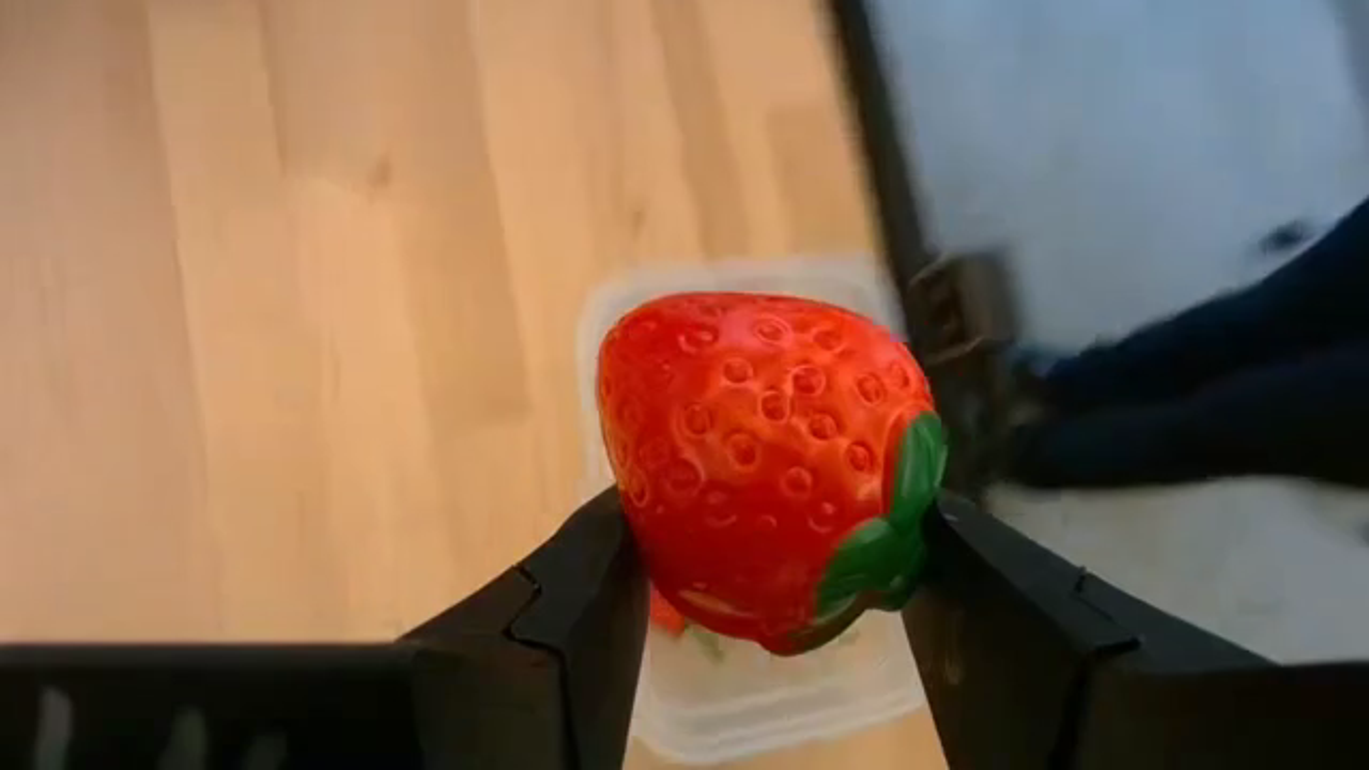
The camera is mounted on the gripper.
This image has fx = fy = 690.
Q: Could you work out the distance between the red strawberry at (751, 448) and the green cap at (895, 533) in cm?
A: 2.0cm
Q: How wide is the red strawberry at (751, 448) where the fingers would close on it?
Options: 12.5cm | 21.8cm | 7.1cm | 4.1cm
A: 4.1cm
Q: Report the depth value at the green cap at (895, 533).
Options: 13.6cm | 8.1cm
A: 8.1cm
Q: Estimate how far from the lens the red strawberry at (751, 448) is.
Options: 4.8cm | 7.8cm
A: 7.8cm
